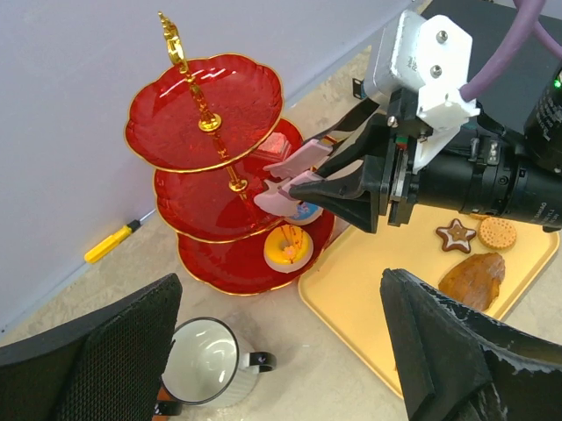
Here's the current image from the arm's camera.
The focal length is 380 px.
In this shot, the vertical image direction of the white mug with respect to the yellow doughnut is down.
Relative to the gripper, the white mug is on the left.
